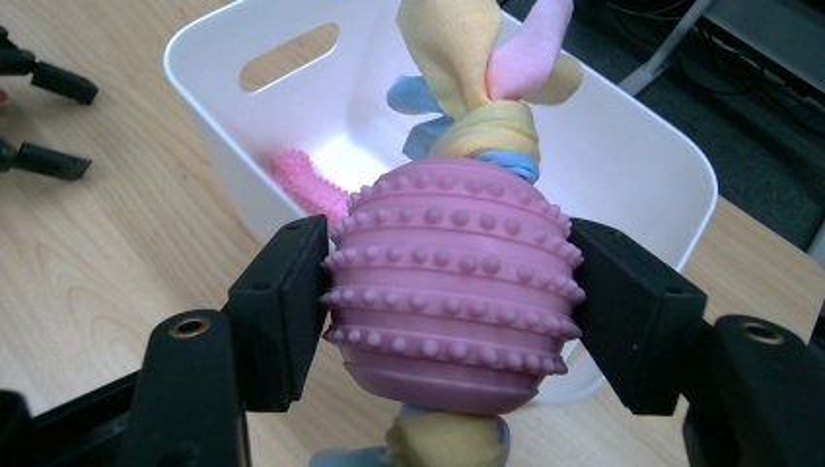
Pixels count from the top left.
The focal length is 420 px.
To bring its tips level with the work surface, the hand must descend 20cm.
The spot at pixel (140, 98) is 0cm above the work surface.
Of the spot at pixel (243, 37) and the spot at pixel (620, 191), the spot at pixel (243, 37) is higher.
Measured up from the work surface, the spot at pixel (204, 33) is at 14cm.
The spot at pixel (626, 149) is 12cm above the work surface.
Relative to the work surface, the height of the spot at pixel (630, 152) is 12cm.
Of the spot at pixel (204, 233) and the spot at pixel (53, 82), the spot at pixel (53, 82) is higher.
